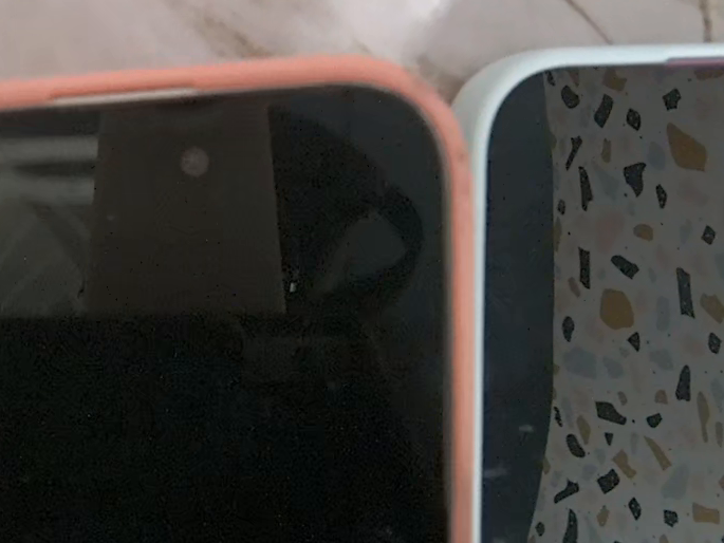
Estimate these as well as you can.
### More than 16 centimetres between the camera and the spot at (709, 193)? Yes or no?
no

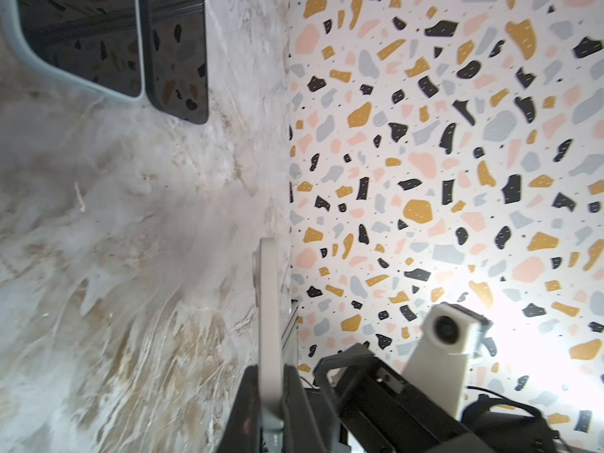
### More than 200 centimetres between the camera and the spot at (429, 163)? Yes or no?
no

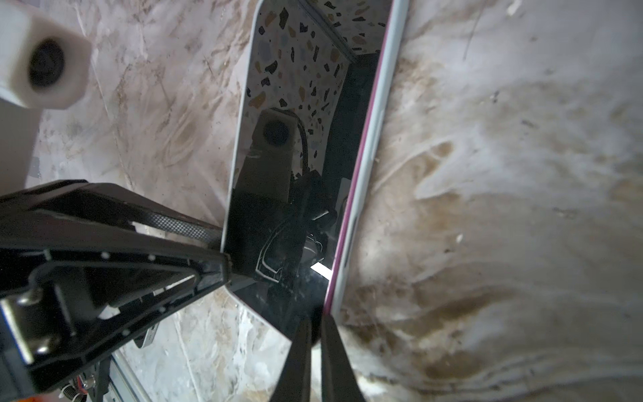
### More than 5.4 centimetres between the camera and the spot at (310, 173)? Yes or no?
yes

